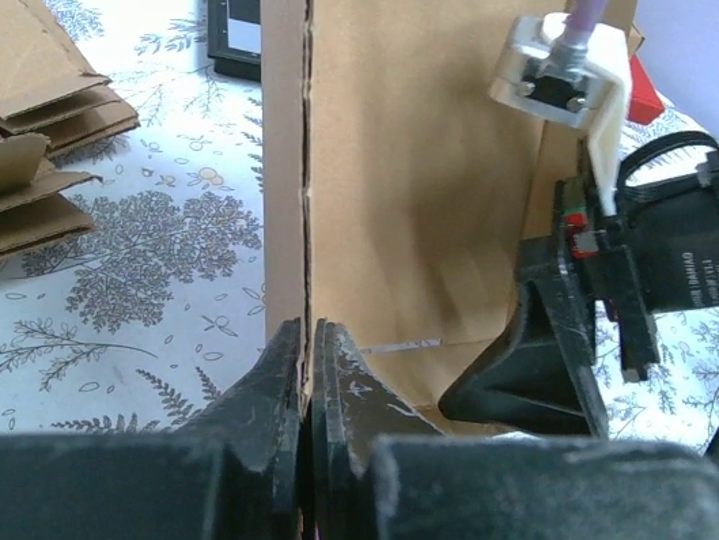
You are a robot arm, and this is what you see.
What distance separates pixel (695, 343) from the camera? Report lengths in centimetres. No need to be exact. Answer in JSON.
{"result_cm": 44}
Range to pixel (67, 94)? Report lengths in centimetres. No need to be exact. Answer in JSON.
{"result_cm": 27}
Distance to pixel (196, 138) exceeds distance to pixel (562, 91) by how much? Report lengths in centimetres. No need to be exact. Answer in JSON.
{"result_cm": 16}
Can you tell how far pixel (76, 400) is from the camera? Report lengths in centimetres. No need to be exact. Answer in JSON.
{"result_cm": 25}
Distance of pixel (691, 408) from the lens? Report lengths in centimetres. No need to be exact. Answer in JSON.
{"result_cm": 40}
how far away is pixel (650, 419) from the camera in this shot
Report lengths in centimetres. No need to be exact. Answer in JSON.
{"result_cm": 38}
